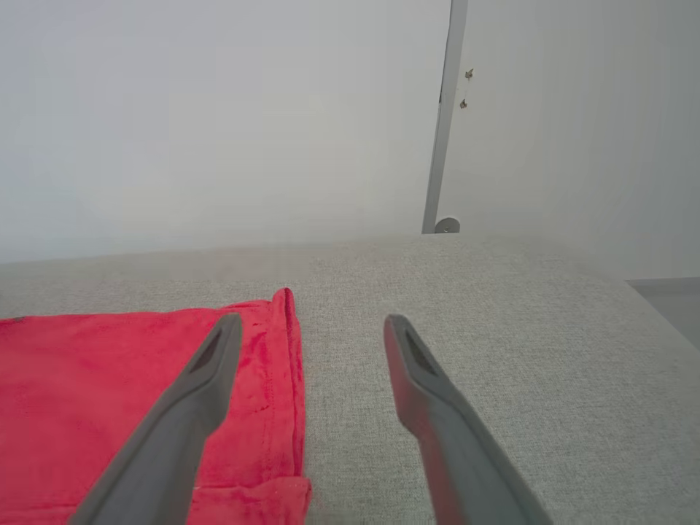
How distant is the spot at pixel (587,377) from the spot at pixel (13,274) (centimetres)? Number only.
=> 51.6
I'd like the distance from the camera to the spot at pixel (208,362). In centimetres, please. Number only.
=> 8.3
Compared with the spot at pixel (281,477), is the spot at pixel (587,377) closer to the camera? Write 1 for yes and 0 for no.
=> 0
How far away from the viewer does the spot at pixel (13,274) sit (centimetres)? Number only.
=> 34.1
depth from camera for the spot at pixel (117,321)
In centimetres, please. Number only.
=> 25.6
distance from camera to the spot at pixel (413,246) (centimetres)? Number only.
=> 37.2
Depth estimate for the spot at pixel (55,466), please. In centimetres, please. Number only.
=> 16.3
